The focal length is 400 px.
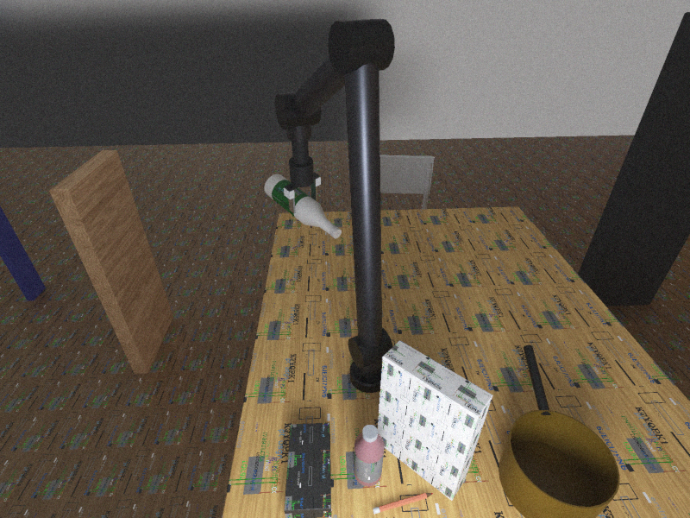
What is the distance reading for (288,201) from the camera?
46.01 inches

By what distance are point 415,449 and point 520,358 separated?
0.482 m

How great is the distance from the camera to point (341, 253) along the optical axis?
1591 mm

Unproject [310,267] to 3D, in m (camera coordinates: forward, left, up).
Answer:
(1.514, 0.130, -0.031)

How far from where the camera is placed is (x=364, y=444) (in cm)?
79.3

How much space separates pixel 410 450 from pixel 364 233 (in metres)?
0.474

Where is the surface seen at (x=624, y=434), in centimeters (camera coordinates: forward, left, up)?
(94.8, -66.5, -41.9)

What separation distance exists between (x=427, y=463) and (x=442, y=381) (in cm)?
23.1

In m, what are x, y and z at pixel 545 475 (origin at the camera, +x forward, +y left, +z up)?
(0.867, -0.437, -0.471)

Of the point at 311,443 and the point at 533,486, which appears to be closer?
the point at 533,486

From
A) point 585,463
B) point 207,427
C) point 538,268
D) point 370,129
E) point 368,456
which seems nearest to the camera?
point 370,129

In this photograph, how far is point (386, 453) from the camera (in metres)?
0.913

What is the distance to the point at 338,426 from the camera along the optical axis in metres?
0.969

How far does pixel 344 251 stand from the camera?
1601mm

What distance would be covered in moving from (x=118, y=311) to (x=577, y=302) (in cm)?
185.2

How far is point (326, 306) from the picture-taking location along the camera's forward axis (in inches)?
52.43

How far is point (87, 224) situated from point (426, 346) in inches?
53.55

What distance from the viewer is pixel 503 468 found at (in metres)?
0.843

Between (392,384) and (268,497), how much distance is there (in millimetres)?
362

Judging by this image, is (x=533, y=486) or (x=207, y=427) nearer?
(x=533, y=486)

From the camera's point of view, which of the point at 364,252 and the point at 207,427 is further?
the point at 207,427

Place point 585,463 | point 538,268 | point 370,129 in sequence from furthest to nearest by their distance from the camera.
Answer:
1. point 538,268
2. point 585,463
3. point 370,129

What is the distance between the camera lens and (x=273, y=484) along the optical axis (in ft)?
2.814
